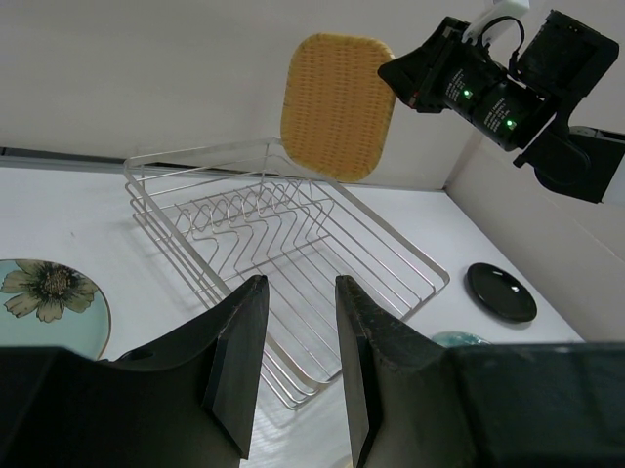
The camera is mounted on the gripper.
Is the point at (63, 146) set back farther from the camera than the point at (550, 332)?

Nope.

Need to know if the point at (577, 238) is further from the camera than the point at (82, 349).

Yep.

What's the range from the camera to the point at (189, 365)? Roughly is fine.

~6 cm.

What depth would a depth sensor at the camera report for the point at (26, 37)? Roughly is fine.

~52 cm.

